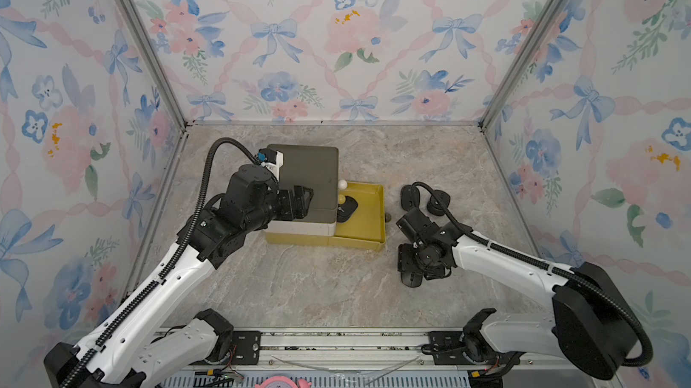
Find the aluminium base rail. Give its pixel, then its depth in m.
(306, 352), 0.763 m
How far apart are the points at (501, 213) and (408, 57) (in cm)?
58.5
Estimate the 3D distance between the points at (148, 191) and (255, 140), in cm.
39.3
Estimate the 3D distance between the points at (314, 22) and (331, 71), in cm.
18.5
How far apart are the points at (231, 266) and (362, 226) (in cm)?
39.8
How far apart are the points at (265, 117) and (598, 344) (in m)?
1.090
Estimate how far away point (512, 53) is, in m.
1.041
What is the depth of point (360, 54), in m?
1.056
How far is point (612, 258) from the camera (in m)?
0.731
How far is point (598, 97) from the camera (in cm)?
77.2
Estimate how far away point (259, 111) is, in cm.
123.6
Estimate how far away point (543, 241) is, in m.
0.962
